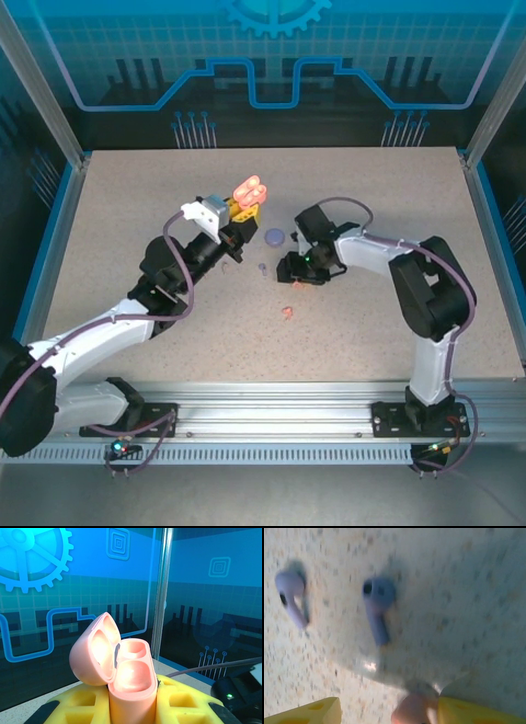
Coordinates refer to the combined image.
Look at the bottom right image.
Measure the sideways offset of the pale pink earbud at <417, 714> from the jaws. In m, please.
0.014 metres right
How much up-down offset separates the pale pink earbud at <417, 714> from the TCP's approach line in the tool frame, in m?
0.002 metres down
